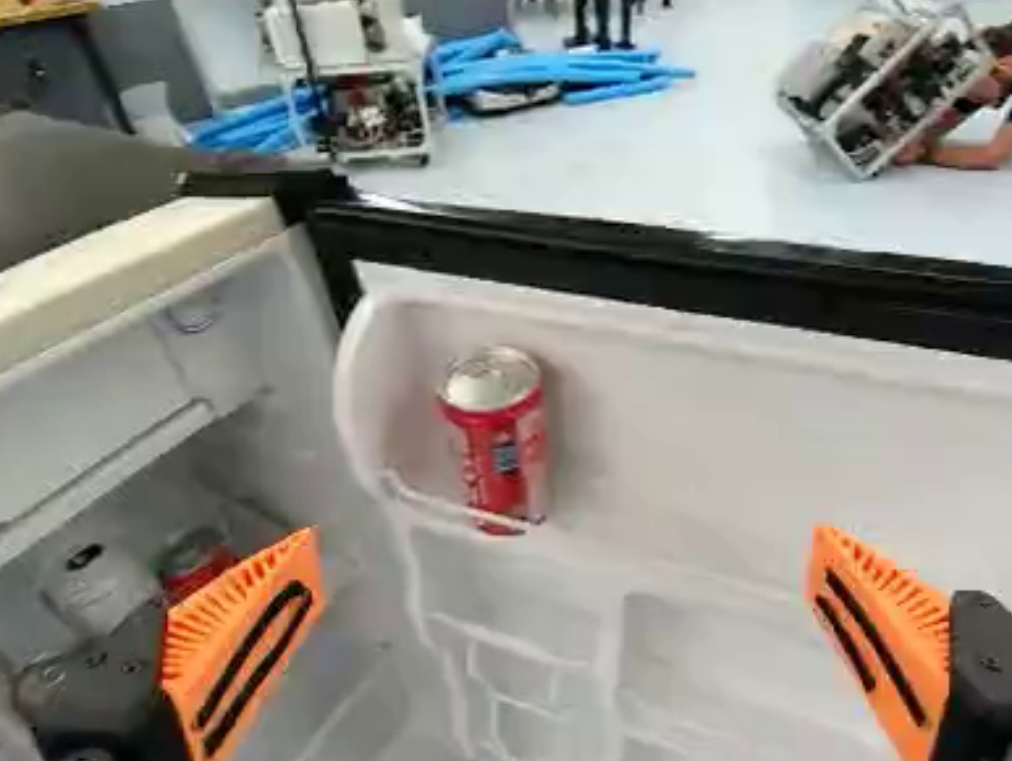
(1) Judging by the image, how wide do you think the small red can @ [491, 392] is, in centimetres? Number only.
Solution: 5.0
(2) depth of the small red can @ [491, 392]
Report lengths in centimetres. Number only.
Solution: 32.4
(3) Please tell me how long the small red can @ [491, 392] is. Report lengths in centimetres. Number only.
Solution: 9.3
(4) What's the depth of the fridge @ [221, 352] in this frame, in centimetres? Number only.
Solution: 44.3
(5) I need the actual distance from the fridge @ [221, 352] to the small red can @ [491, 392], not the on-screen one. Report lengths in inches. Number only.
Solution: 9.5
